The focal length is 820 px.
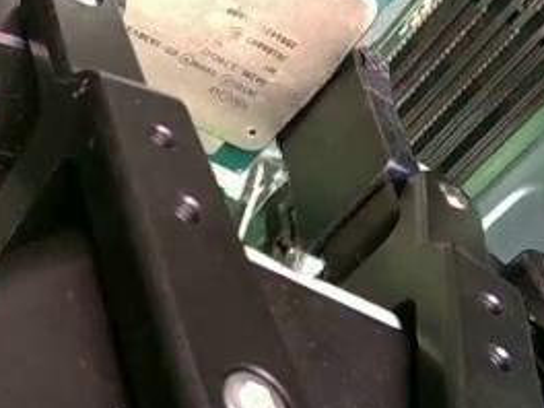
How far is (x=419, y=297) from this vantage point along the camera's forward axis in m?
0.11

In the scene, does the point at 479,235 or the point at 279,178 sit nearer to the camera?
the point at 479,235

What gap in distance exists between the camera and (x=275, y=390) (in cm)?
7.1

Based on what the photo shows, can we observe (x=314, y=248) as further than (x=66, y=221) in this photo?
Yes

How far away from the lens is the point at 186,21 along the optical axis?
0.14 meters

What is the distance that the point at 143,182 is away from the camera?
0.08 meters

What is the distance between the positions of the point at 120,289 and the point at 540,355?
0.07 metres

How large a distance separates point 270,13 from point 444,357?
7.5 cm

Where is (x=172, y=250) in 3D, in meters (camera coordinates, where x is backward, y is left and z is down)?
(-0.076, 0.009, 0.004)

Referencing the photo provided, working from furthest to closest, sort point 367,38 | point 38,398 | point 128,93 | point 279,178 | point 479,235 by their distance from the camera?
point 279,178 > point 367,38 > point 479,235 > point 128,93 > point 38,398

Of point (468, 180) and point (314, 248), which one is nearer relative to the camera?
point (314, 248)

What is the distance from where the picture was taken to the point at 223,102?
0.16m

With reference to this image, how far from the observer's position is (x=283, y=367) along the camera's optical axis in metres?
0.07

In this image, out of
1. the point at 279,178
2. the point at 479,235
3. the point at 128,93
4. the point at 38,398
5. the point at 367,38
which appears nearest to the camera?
the point at 38,398

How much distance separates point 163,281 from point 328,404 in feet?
0.07

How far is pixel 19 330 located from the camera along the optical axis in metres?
0.07

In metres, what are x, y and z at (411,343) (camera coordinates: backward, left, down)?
(-0.101, -0.016, 0.017)

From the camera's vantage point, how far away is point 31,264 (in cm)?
7.6

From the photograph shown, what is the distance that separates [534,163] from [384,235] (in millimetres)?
92

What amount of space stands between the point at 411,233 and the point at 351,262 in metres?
0.01

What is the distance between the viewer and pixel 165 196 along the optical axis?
8.2 centimetres

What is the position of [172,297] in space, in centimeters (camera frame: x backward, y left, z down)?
(-7.1, 0.9, 0.8)
